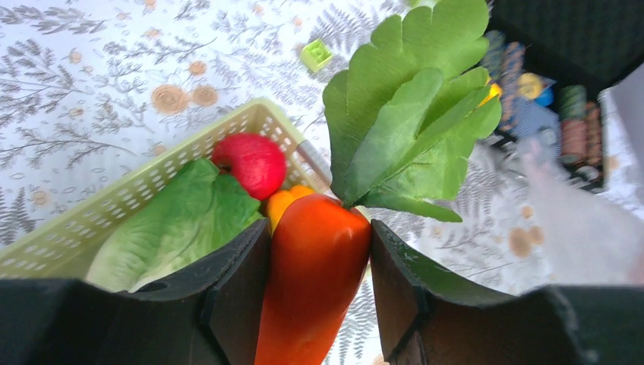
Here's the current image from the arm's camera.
1. dist point (x=42, y=156) to point (x=431, y=277), in inches? Roughly is fine. Don't use digits.
Sixteen inches
2. Relative to the camera, is point (x=431, y=277) nearer than point (x=430, y=150)? (Y/N)
Y
3. How much farther from the viewer is point (x=548, y=193) than point (x=242, y=266), in inches? Roughly is fine. Don't use digits.
Eighteen inches
4. how far between point (x=42, y=123) and point (x=430, y=150)
I need it in inches. Roughly is fine. Don't use digits.
Sixteen inches
5. Is point (x=42, y=123) nearer to the camera than point (x=566, y=201), or the other way round?
Point (x=42, y=123)
6. Measure point (x=548, y=193) to point (x=242, y=266), straight line. I need it in inches. Roughly is fine. Don't use digits.
Twenty-four inches
7. Please tell me the depth of point (x=42, y=156) as seen from the camera. I need it in inches. Roughly is fine. Don't use digits.
Thirteen inches
